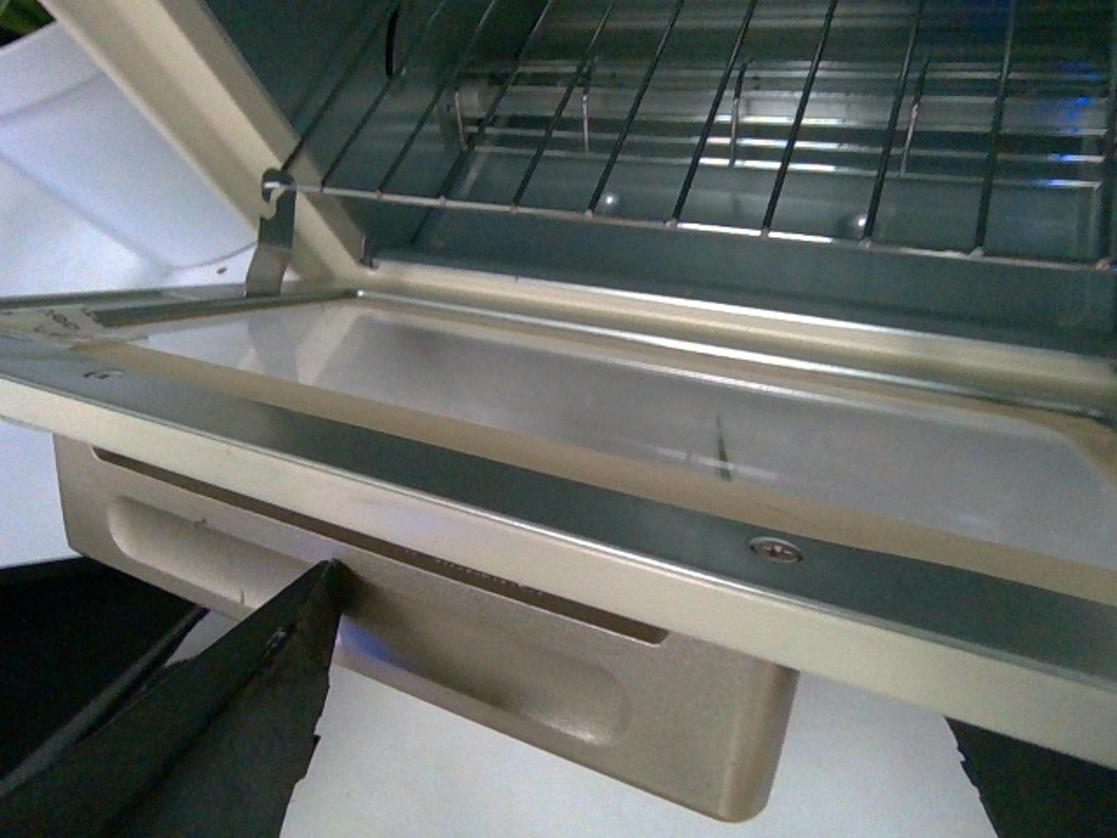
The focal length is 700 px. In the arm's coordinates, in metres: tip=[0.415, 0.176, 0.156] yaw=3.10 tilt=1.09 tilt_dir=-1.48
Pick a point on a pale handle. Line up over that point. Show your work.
Pale handle: pixel (437, 627)
Where the gripper would land: (613, 582)
Error right in the image ≈ -0.024 m
Error up in the image ≈ -0.008 m
Image right, in the arm's axes = (cos(yaw), sin(yaw)) = (cos(3.10), sin(3.10)) = (-0.999, 0.042)
Image up, in the arm's axes = (-sin(yaw), cos(yaw)) = (-0.042, -0.999)
Move = error right × image right + error up × image up = -0.024 × (-0.999, 0.042) + (-0.008) × (-0.042, -0.999) = (0.024, 0.007) m
Goal = tip + move = (0.415, 0.176) + (0.024, 0.007) = (0.439, 0.183) m
Distance to move = √(0.024² + 0.007²) = 0.025 m
Lined up before the move (within 0.02 m)? 0.025 ≥ 0.02, so no
